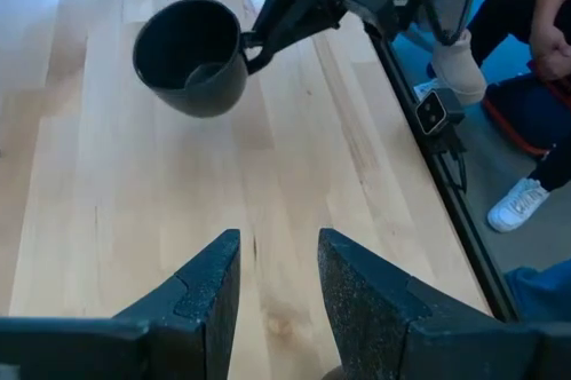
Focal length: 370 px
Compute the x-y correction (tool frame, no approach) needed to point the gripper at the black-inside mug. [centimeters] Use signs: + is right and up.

[-7.0, 3.8]

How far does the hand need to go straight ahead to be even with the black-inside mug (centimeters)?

32.9

